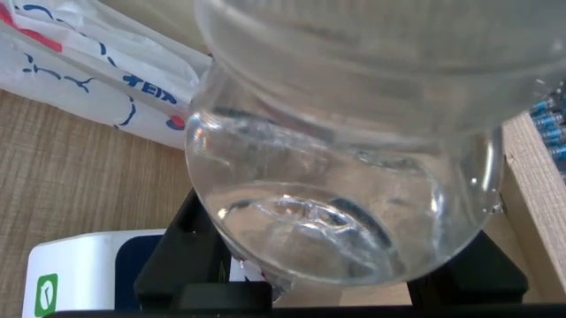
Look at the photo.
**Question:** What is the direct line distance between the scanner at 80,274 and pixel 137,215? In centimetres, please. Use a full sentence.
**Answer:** The distance separating the scanner at 80,274 and pixel 137,215 is roughly 8 centimetres.

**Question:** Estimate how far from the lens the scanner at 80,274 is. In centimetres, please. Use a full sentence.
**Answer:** The scanner at 80,274 sits 13 centimetres from the camera.

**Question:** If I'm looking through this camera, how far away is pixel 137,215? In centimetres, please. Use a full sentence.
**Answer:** The camera is separated from pixel 137,215 by 21 centimetres.

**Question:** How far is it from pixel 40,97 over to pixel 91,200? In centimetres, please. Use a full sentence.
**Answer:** As the crow flies, pixel 40,97 to pixel 91,200 is 7 centimetres.

